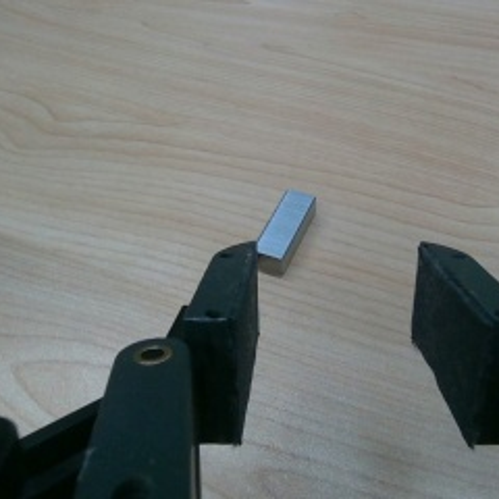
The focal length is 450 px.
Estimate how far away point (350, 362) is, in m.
0.148
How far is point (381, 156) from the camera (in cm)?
21.2
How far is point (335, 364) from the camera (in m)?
0.147
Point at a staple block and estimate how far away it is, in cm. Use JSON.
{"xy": [290, 231], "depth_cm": 17.2}
